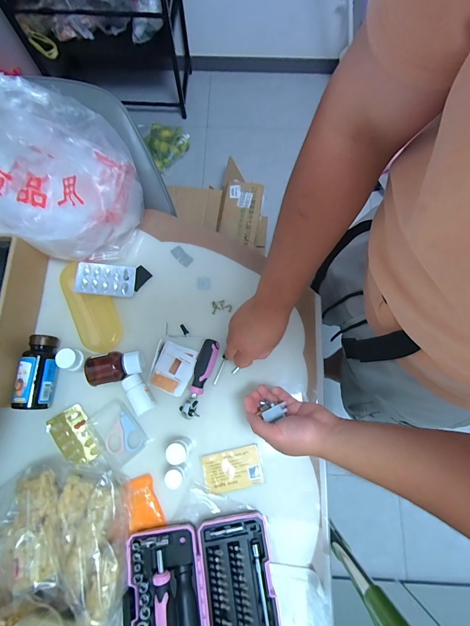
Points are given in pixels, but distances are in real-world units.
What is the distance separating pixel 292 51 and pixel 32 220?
1741 mm

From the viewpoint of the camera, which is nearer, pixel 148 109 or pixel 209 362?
pixel 209 362

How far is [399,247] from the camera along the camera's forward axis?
10.92 inches

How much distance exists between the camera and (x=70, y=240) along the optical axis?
47.2 centimetres

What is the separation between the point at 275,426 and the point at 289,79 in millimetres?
1824

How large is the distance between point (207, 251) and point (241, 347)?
208mm

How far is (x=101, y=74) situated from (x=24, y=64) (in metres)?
0.312

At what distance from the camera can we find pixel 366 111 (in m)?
0.241

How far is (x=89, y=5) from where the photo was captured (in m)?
1.188

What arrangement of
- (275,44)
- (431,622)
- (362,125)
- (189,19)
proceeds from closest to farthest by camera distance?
1. (362,125)
2. (431,622)
3. (189,19)
4. (275,44)

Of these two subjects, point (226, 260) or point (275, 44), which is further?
point (275, 44)

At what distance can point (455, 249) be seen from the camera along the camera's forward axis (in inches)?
7.75

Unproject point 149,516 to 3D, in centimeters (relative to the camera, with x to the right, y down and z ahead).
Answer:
(-12.3, 29.5, 43.9)

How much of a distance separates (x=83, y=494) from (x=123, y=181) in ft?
1.493

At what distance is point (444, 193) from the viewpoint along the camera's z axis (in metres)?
0.186

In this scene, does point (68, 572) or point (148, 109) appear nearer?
point (68, 572)

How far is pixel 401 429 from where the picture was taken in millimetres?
329

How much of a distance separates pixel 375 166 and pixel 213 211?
1002mm

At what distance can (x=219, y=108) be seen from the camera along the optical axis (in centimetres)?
155.5

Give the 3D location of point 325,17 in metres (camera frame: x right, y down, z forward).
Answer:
(0.426, -1.383, 1.421)

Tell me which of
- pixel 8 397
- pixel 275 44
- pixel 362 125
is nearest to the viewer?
pixel 362 125

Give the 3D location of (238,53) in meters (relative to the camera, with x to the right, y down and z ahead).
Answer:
(0.020, -1.333, 1.557)

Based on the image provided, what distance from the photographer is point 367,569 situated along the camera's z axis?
1.015m
